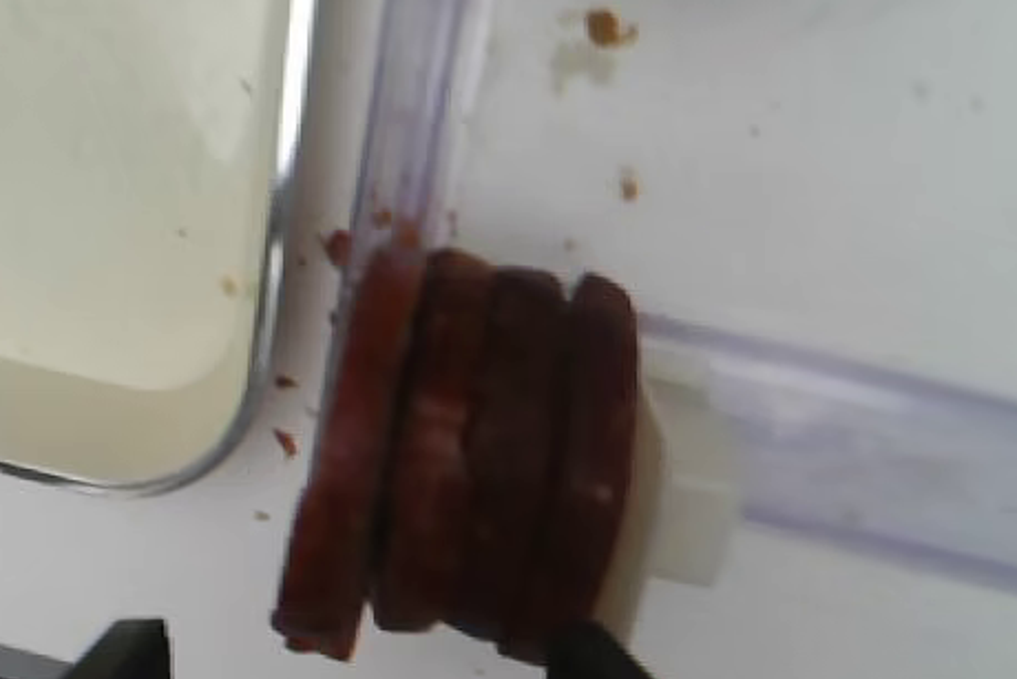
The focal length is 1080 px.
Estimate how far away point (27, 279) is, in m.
0.205
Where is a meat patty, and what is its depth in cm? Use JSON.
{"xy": [427, 481], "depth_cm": 14.6}
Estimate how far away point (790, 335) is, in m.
0.187
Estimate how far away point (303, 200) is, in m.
0.193
